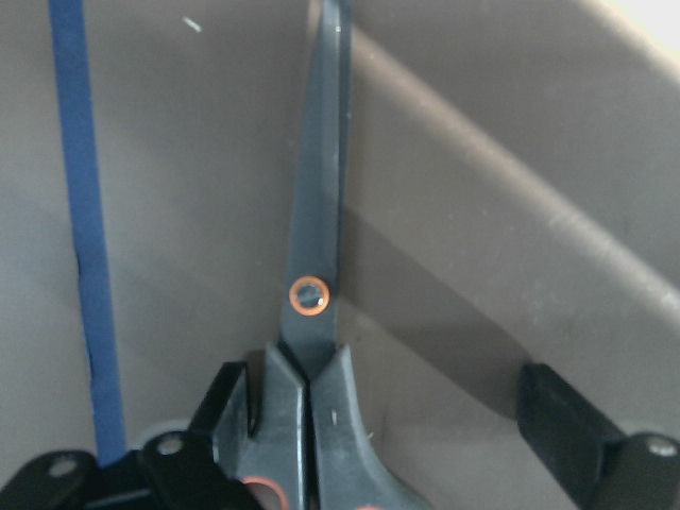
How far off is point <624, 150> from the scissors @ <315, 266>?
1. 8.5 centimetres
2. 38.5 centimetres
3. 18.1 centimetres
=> 1.
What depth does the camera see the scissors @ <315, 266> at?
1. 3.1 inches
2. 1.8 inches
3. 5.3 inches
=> 3.
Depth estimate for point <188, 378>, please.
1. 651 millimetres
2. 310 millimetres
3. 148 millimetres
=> 3.
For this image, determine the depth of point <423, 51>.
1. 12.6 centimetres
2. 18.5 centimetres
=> 1.
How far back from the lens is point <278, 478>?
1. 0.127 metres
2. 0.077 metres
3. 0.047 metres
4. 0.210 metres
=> 1.
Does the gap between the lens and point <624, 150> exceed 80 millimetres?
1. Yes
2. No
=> 1.
